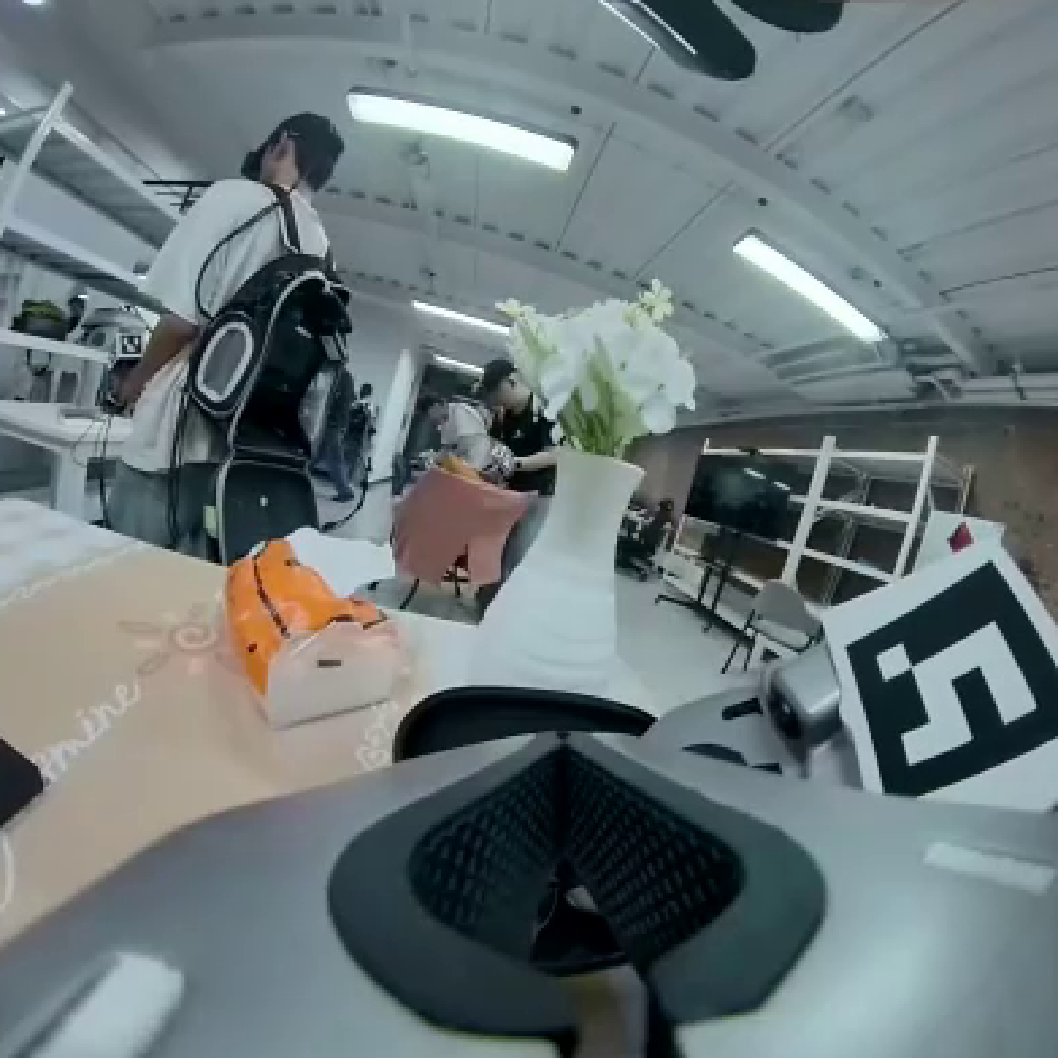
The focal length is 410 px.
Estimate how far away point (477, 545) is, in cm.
215.3
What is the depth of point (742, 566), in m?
4.39
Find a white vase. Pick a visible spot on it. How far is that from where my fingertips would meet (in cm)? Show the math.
Where the fingertips would meet: pixel (590, 724), depth ~ 11.0 cm
White vase: pixel (550, 631), depth ~ 24.7 cm
Forward = object depth - fingertip depth = 24.7 - 11.0 = 13.7 cm
Right of the fingertips ~ -1.5 cm
Down from the fingertips ~ 0.5 cm
Distance = sqrt(forward**2 + right**2 + down**2) = sqrt(13.7**2 + (-1.5)**2 + 0.5**2) = 13.8 cm
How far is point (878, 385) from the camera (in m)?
3.12
